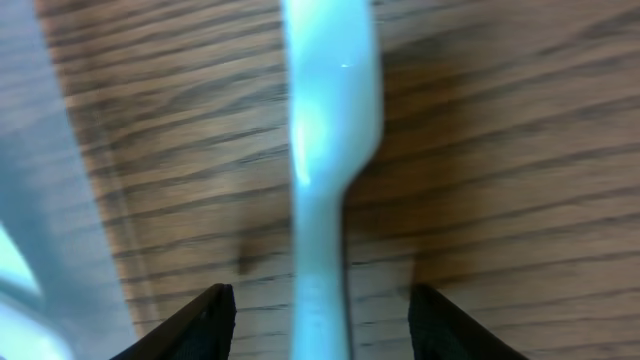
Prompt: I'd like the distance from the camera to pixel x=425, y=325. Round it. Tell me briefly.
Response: Pixel x=425, y=325 sits about 8 cm away.

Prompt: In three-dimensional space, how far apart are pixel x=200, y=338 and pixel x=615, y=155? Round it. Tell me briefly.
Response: ~11 cm

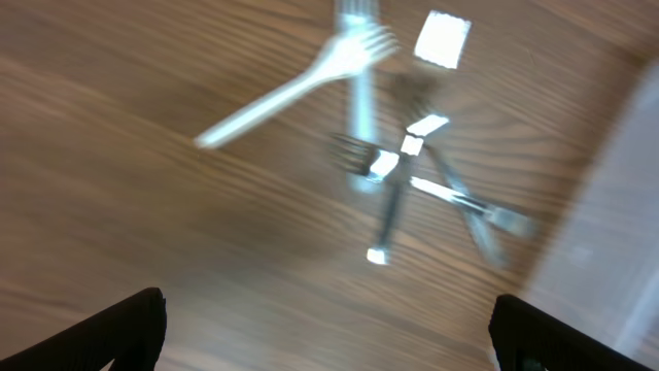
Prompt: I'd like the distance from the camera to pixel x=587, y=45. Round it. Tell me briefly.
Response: Pixel x=587, y=45 sits about 27 cm away.

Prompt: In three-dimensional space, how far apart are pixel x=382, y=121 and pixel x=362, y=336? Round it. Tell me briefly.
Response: ~18 cm

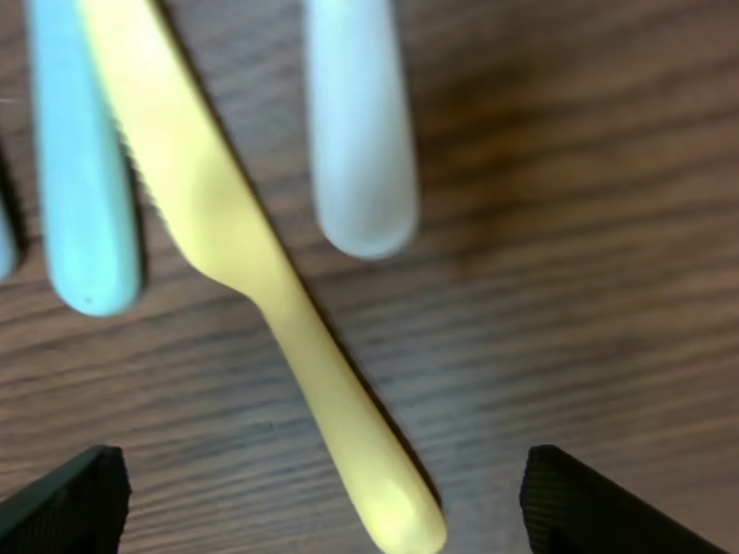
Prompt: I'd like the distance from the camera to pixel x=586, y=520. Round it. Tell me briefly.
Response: Pixel x=586, y=520 sits about 8 cm away.

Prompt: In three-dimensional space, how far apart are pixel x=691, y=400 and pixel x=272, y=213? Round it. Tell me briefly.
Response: ~12 cm

